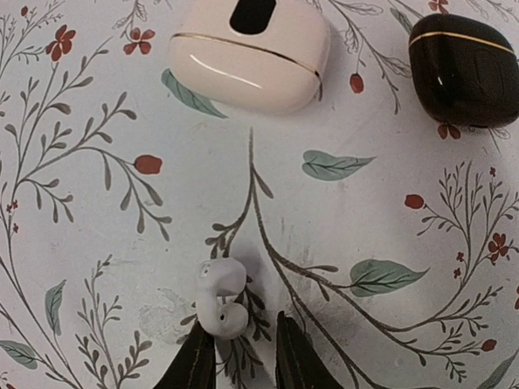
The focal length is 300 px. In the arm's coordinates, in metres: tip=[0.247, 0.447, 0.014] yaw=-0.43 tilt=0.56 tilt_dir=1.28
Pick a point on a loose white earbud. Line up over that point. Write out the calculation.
Loose white earbud: pixel (224, 276)
Where the gripper would land: (244, 330)
Offset right in the picture ≈ -0.006 m
Offset up in the picture ≈ 0.022 m
Picture right, in the arm's axes = (cos(yaw), sin(yaw)) = (cos(-0.43), sin(-0.43)) = (0.909, -0.417)
Picture up, in the arm's axes = (-sin(yaw), cos(yaw)) = (0.417, 0.909)
Move = offset right × picture right + offset up × picture up = -0.006 × (0.909, -0.417) + 0.022 × (0.417, 0.909) = (0.004, 0.022) m
New position = tip + move = (0.247, 0.447) + (0.004, 0.022) = (0.251, 0.469) m
Length of the move = √(0.004² + 0.022²) = 0.022 m
Already lined up (within 0.02 m)? 0.022 ≥ 0.02, so no
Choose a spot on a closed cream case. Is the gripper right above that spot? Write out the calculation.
Closed cream case: pixel (249, 49)
Where the gripper would land: (244, 330)
Offset right in the picture ≈ 0.005 m
Offset up in the picture ≈ 0.089 m
Picture right, in the arm's axes = (cos(yaw), sin(yaw)) = (cos(-0.43), sin(-0.43)) = (0.909, -0.417)
Picture up, in the arm's axes = (-sin(yaw), cos(yaw)) = (0.417, 0.909)
Move = offset right × picture right + offset up × picture up = 0.005 × (0.909, -0.417) + 0.089 × (0.417, 0.909) = (0.042, 0.079) m
New position = tip + move = (0.247, 0.447) + (0.042, 0.079) = (0.289, 0.526) m
Length of the move = √(0.042² + 0.079²) = 0.089 m
Lined up (within 0.02 m)? 0.089 ≥ 0.02, so no
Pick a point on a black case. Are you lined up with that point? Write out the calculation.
Black case: pixel (466, 68)
Where the gripper would land: (244, 330)
Offset right in the picture ≈ 0.081 m
Offset up in the picture ≈ 0.087 m
Picture right, in the arm's axes = (cos(yaw), sin(yaw)) = (cos(-0.43), sin(-0.43)) = (0.909, -0.417)
Picture up, in the arm's axes = (-sin(yaw), cos(yaw)) = (0.417, 0.909)
Move = offset right × picture right + offset up × picture up = 0.081 × (0.909, -0.417) + 0.087 × (0.417, 0.909) = (0.110, 0.045) m
New position = tip + move = (0.247, 0.447) + (0.110, 0.045) = (0.357, 0.492) m
Length of the move = √(0.110² + 0.045²) = 0.119 m
Lined up (within 0.02 m)? 0.119 ≥ 0.02, so no
